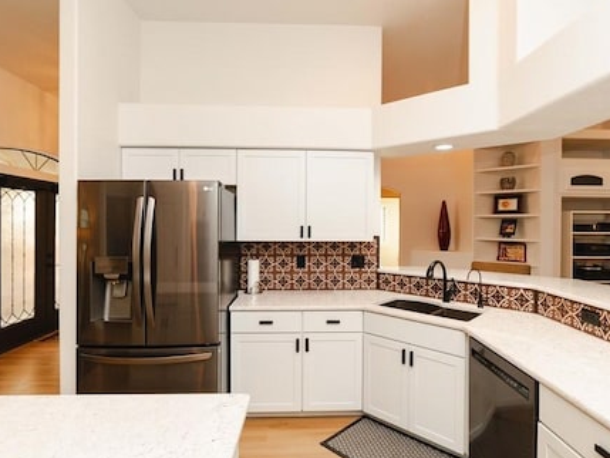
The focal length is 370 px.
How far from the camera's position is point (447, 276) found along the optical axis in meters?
2.86

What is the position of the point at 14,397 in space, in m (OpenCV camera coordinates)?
(-0.98, 0.57, 1.25)

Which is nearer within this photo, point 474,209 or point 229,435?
point 229,435

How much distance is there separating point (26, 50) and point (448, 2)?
4.25 meters

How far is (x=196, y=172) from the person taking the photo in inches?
123

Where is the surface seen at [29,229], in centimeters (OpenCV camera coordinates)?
(-356, 2, 487)

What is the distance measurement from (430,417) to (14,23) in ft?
15.8

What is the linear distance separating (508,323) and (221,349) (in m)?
1.82

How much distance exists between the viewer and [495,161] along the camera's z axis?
4919 millimetres

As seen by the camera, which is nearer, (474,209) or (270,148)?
(270,148)

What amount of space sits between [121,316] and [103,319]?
11 centimetres

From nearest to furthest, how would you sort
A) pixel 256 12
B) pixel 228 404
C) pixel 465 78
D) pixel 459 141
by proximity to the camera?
pixel 228 404 < pixel 459 141 < pixel 256 12 < pixel 465 78

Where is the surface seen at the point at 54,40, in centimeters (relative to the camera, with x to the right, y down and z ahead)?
(-250, -187, 386)

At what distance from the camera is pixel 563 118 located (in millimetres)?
2158

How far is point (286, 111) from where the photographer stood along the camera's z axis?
3124mm

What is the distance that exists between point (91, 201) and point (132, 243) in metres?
0.37

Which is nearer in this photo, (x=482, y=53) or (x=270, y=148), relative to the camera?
(x=482, y=53)

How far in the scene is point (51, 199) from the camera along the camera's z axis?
522 cm

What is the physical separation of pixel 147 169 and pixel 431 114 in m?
2.31

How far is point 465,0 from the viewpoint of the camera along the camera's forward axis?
10.3ft

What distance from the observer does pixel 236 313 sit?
2.78m

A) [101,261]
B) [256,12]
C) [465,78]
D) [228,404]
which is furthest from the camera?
[465,78]

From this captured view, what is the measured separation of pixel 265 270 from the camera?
347cm
